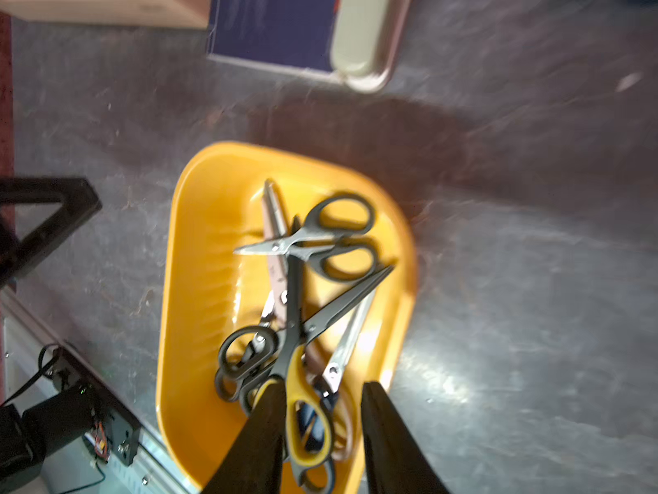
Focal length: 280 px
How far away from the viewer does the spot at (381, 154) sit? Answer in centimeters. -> 19.4 cm
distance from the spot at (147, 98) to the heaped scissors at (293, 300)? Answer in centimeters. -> 25.7 cm
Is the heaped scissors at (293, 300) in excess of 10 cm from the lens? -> yep
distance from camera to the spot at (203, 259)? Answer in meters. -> 0.224 m
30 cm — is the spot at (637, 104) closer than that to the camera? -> yep
